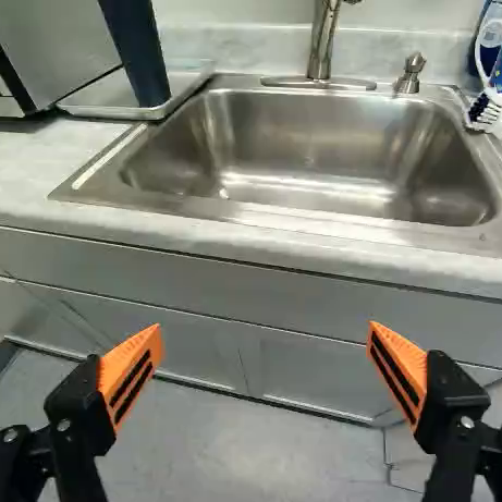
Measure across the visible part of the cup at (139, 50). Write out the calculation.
True size ≈ 7.4 cm
Endpoints: (120, 55), (160, 45)
Apparent size = √((160 - 120)² + (55 - 45)²) = 41 px
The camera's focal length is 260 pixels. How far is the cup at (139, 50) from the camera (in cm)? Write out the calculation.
Depth = focal length · true size / apparent size = 260 · 7.4 / 41 = 46.9 cm
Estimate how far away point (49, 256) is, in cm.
39.3
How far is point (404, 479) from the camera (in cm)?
79.0
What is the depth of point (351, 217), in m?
0.31
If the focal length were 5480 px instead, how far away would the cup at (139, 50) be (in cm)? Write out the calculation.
Depth = focal length · true size / apparent size = 5480 · 7.4 / 41 = 989.1 cm
